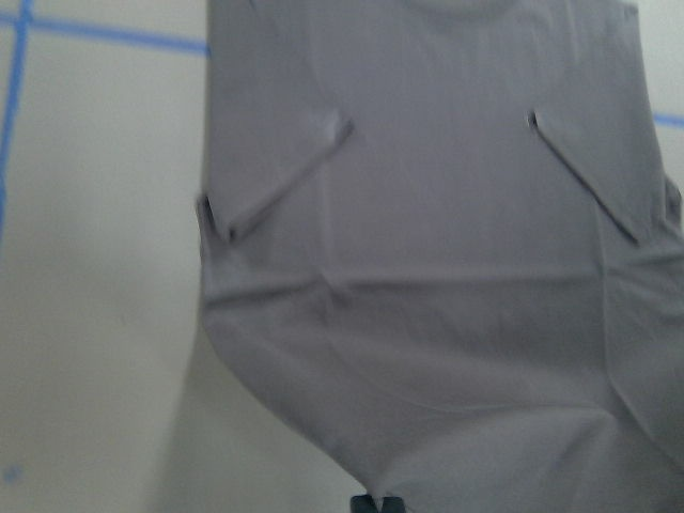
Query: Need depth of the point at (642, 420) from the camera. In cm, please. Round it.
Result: 47
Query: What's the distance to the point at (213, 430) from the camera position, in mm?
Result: 399
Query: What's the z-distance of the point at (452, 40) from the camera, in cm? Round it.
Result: 50
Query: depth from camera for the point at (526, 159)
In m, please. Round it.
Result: 0.50
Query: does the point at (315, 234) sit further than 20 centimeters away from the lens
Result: yes
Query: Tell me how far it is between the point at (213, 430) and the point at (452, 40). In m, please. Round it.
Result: 0.43
